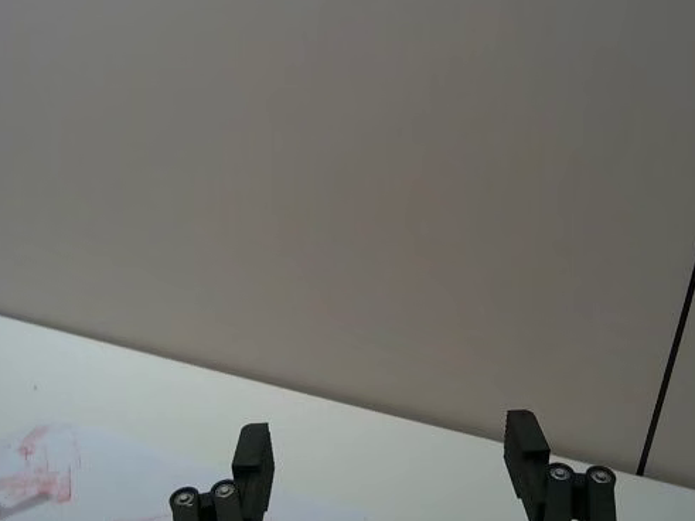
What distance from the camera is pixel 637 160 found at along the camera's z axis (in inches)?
14.83

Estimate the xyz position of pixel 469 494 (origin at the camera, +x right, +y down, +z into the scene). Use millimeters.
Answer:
(86, 165, 378)

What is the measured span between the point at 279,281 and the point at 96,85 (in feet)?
0.771

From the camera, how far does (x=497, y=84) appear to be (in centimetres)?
39.6

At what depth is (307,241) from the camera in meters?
0.474

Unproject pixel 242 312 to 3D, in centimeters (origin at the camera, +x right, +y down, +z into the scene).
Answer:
(-9.5, 4.8, 51.2)

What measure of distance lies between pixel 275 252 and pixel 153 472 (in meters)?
0.198

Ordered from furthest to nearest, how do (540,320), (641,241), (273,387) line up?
1. (273,387)
2. (540,320)
3. (641,241)

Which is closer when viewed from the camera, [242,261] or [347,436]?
[347,436]

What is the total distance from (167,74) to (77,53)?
0.298ft

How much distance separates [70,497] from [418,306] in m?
0.284

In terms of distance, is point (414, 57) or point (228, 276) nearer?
point (414, 57)

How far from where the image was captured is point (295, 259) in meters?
0.482

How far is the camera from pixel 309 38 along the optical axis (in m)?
0.434

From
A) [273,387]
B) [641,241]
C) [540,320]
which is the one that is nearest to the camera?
[641,241]

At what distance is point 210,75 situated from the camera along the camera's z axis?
46.8 cm

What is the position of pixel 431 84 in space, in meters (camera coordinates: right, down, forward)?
(0.062, -0.129, 0.411)

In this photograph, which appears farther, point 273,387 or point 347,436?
point 273,387

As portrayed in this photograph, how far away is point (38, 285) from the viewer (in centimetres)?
58.6

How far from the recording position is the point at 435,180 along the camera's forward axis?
0.426 meters

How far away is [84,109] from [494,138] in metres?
0.363

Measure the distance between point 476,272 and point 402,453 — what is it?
0.495ft

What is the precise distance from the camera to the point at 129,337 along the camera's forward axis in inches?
22.18
